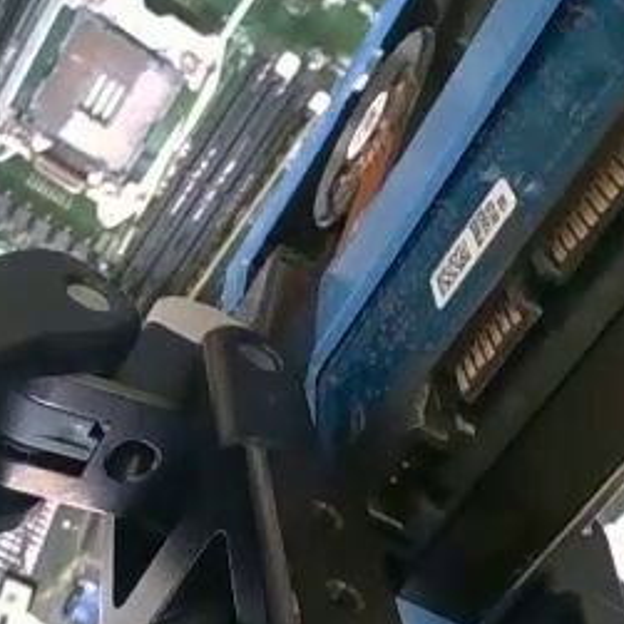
the processor chip near (110,90) width, estimated ... 48 millimeters
